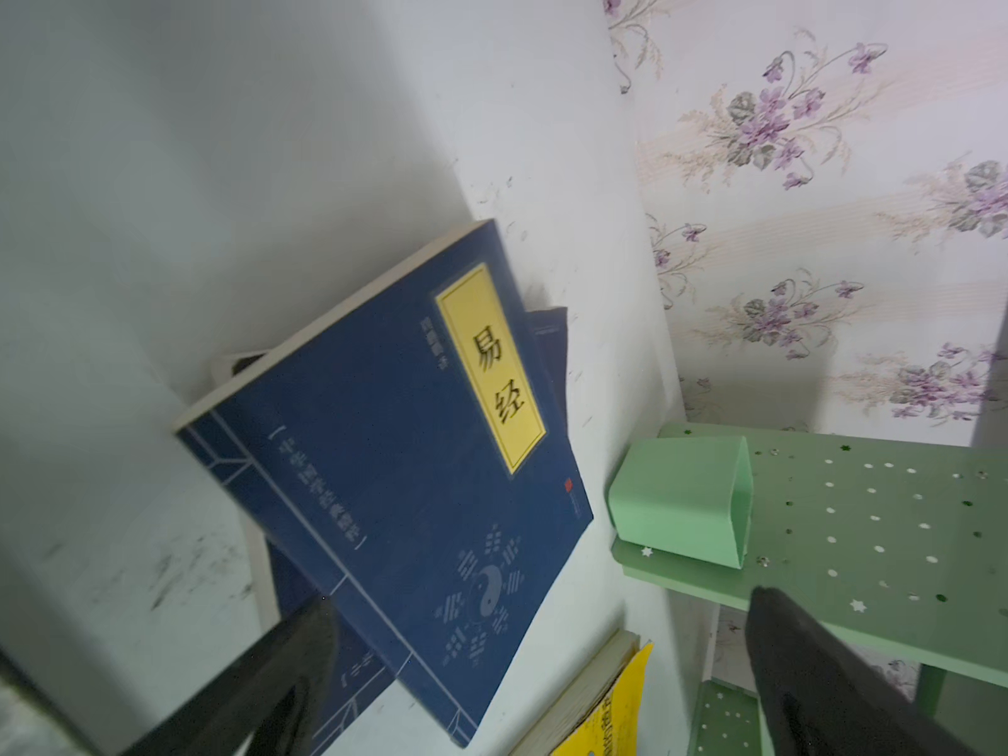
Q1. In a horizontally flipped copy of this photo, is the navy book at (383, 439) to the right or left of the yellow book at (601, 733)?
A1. Right

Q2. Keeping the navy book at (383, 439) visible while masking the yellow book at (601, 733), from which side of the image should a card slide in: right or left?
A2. Right

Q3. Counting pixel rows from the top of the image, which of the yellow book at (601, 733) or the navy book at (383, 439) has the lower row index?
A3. The navy book

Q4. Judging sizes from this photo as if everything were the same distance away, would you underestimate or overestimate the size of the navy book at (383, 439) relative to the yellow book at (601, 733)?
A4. Overestimate

